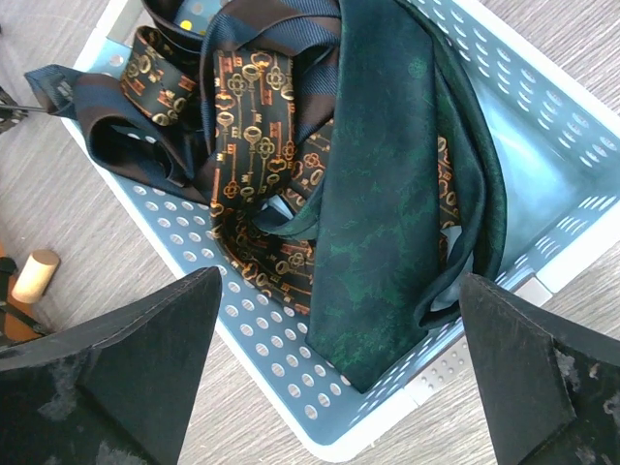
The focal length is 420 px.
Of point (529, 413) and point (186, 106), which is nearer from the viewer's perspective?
point (529, 413)

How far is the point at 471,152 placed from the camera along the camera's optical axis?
0.747 ft

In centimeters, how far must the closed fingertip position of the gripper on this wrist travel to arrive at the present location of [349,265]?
10.0

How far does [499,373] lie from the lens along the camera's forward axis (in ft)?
0.353

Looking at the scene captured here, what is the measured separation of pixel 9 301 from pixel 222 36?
366 mm

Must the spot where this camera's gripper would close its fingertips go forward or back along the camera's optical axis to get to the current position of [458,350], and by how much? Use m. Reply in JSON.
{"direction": "forward", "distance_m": 0.032}

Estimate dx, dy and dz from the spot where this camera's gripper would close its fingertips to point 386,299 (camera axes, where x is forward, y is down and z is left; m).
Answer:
(0.099, 0.023, -0.036)

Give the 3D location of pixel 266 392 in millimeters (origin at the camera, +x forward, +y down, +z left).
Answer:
(230, 87, 23)

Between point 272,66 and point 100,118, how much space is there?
0.104 m

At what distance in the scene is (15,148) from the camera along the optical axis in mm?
460

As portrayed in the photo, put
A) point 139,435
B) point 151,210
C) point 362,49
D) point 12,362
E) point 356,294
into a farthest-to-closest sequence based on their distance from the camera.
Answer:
point 151,210
point 356,294
point 362,49
point 139,435
point 12,362

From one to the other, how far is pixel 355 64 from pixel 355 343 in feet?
0.528

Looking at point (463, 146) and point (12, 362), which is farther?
point (463, 146)

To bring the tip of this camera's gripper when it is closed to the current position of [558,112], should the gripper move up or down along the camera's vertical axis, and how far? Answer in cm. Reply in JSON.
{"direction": "up", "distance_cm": 7.3}

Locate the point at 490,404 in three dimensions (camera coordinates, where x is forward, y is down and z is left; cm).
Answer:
(11.5, 4.9, -5.2)

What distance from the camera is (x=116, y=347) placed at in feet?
0.290

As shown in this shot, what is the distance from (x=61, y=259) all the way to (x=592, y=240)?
0.454 metres

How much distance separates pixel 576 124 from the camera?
17.7 centimetres

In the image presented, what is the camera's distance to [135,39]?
27.1 centimetres

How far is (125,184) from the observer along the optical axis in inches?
11.05

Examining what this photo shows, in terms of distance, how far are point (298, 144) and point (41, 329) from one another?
0.327 metres

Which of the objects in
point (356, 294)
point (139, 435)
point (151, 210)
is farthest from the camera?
point (151, 210)

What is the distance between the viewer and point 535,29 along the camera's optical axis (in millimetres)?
238

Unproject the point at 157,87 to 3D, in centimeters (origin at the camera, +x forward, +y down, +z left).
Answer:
(26.5, -8.9, 9.3)

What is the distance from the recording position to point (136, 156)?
0.292 metres

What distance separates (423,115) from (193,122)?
0.161m

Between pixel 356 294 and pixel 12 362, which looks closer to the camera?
pixel 12 362
